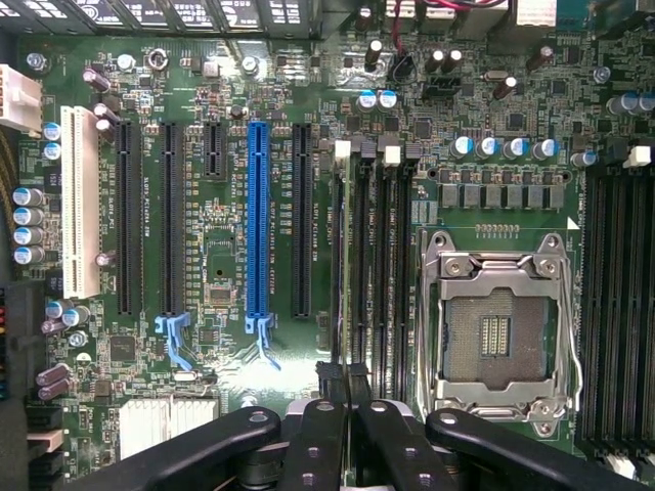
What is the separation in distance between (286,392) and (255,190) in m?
0.100

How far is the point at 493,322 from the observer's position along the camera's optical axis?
197mm

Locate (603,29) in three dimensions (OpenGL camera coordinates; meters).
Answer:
(0.134, 0.107, -0.193)

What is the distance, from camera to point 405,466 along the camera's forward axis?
7.7 centimetres

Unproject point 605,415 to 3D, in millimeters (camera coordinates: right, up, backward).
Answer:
(140, -83, -200)

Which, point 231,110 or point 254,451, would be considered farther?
point 231,110

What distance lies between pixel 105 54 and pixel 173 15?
0.138 feet

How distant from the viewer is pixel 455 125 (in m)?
0.196

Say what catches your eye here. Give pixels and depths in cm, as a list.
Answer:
- processor socket (498, 327): 19.7 cm
- ram (346, 266): 18.9 cm

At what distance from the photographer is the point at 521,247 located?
199 millimetres

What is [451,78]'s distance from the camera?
0.187 meters

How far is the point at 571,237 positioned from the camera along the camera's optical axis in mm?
199

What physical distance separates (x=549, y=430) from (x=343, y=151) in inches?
6.81

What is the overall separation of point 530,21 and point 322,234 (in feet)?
0.416

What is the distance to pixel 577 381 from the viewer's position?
198mm

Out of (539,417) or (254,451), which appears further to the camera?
(539,417)

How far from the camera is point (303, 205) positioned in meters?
0.193

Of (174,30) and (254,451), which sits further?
(174,30)
